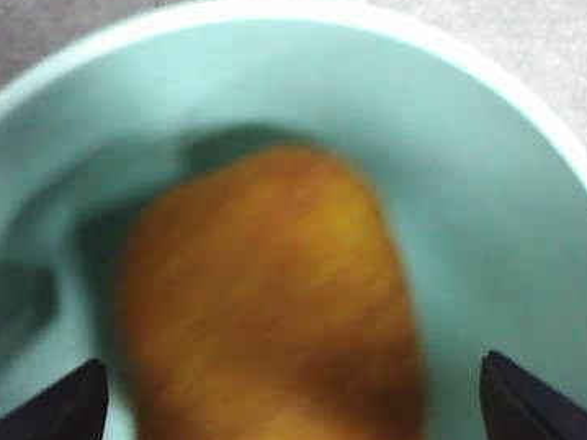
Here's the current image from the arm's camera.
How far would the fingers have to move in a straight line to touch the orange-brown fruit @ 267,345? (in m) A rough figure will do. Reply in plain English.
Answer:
The orange-brown fruit @ 267,345 lies roughly 0.01 m from the fingertips.
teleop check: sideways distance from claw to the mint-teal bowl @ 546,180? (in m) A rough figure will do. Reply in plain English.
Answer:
The lateral shift required before the jaws line up with the mint-teal bowl @ 546,180 is 0.04 m right.
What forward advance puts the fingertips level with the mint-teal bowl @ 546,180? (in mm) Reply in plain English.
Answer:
For the fingertips to be even with the mint-teal bowl @ 546,180, the arm must advance 10 mm.
